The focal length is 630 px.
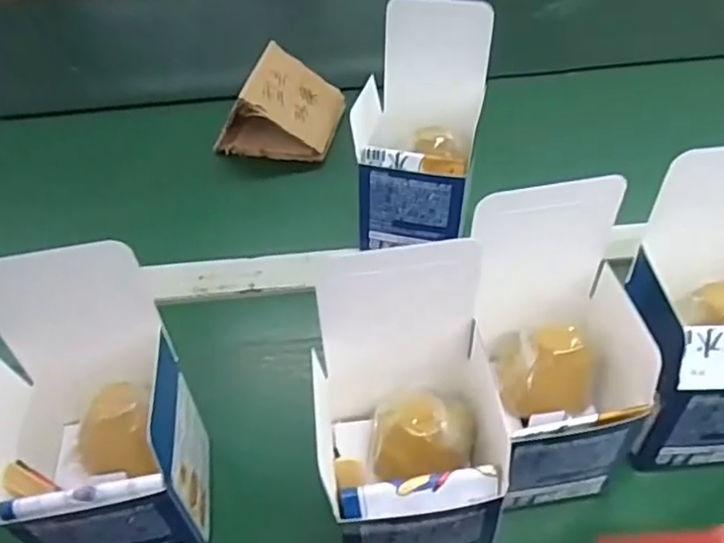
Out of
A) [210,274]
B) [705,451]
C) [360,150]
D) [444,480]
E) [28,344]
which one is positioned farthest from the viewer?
[210,274]

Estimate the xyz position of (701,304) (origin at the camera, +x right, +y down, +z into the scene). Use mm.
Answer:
(197, 19, 366)

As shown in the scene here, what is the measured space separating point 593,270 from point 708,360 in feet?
0.270

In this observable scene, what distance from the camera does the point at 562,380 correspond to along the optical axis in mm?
360

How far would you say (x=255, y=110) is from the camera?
0.595 m

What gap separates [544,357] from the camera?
0.352 m

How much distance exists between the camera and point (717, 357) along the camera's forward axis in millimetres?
359

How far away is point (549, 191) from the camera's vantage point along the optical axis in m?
0.316

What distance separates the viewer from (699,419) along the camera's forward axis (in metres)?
0.355

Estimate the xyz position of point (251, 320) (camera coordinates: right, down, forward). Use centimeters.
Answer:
(-9.3, 4.1, 52.5)

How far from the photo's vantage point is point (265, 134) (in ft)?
2.082

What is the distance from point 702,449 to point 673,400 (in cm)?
6.5

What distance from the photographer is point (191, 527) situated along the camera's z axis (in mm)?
341

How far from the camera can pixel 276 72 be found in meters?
0.620

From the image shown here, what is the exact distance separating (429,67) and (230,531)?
388mm

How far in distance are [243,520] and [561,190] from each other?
1.140 ft

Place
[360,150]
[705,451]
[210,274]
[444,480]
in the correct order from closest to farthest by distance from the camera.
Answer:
[444,480]
[705,451]
[360,150]
[210,274]

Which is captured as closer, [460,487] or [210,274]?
[460,487]

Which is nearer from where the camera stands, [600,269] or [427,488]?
[427,488]

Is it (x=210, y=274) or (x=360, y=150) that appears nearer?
(x=360, y=150)

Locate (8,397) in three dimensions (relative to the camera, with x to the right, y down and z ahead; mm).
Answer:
(-184, 66, 323)

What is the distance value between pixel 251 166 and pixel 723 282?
1.505 ft

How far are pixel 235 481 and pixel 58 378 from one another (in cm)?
18.1
